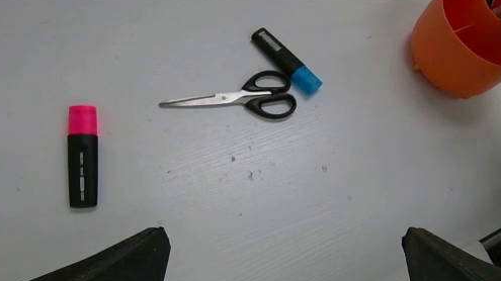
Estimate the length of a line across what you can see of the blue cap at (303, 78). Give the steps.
True size ≈ 3.3 cm
Edges: (296, 71), (315, 90)
Apparent size = √((315 − 296)² + (90 − 71)²) = 27 px
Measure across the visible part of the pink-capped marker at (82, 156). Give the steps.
True size ≈ 2.6 cm
Edges: (68, 156), (97, 156)
Apparent size = 97 − 68 = 29 px
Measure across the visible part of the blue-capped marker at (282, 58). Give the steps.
True size ≈ 10.3 cm
Edges: (256, 32), (315, 90)
Apparent size = √((315 − 256)² + (90 − 32)²) = 83 px
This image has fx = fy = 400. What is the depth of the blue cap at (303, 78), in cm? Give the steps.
Distance from the camera = focal length × true size / apparent size = 400 × 3.3 / 27 = 48.9 cm
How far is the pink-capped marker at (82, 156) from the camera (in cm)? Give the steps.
Distance from the camera = focal length × true size / apparent size = 400 × 2.6 / 29 = 35.9 cm
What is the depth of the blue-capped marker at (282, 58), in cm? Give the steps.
Distance from the camera = focal length × true size / apparent size = 400 × 10.3 / 83 = 49.6 cm
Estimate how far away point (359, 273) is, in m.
0.44
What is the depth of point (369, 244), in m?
0.46
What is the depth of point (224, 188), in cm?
42.8
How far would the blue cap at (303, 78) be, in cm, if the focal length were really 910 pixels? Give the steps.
Distance from the camera = focal length × true size / apparent size = 910 × 3.3 / 27 = 111.2 cm
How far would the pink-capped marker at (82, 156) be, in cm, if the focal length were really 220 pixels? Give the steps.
Distance from the camera = focal length × true size / apparent size = 220 × 2.6 / 29 = 19.7 cm
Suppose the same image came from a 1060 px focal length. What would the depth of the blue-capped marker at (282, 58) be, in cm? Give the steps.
Distance from the camera = focal length × true size / apparent size = 1060 × 10.3 / 83 = 131.5 cm
